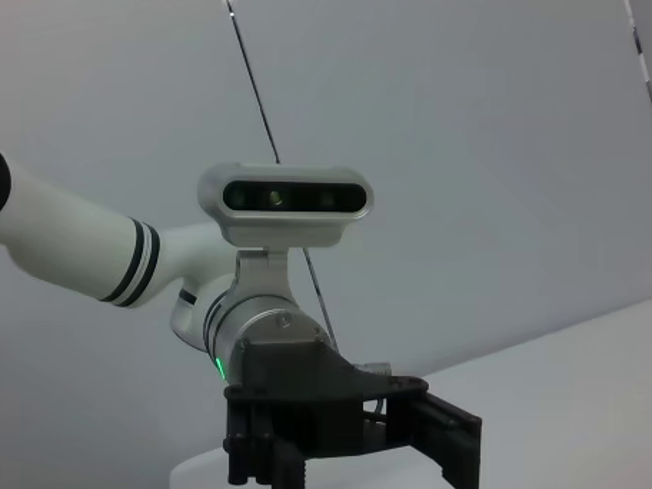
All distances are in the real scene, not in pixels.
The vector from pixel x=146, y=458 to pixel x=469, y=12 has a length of 571 millimetres.
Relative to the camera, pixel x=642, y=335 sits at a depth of 855 millimetres.
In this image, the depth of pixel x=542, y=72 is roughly 923 millimetres.
